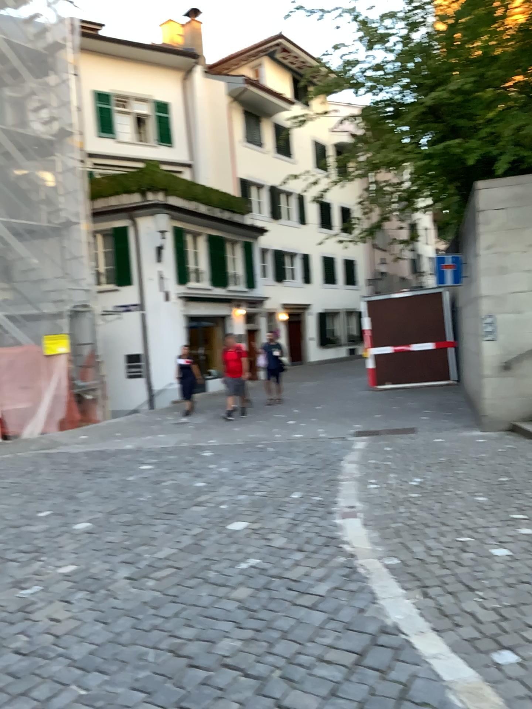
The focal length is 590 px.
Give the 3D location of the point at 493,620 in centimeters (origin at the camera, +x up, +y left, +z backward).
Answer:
(-131, -109, -283)

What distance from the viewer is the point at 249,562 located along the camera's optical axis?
387cm

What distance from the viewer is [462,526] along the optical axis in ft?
13.8

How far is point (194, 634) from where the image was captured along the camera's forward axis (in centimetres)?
293

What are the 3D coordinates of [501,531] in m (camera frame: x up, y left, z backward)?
(-1.25, -1.60, -4.00)

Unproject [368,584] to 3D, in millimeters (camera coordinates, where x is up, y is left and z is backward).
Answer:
(-1365, -596, -3400)

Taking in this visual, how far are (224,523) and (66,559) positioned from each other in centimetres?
123

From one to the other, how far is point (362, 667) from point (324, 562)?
1.24 meters

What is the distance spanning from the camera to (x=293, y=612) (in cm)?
311

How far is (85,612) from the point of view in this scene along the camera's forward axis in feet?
10.7

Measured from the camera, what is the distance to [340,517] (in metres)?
4.68

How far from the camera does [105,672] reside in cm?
263

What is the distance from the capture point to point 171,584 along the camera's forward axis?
3.57 meters

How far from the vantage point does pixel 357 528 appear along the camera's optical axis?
4387mm
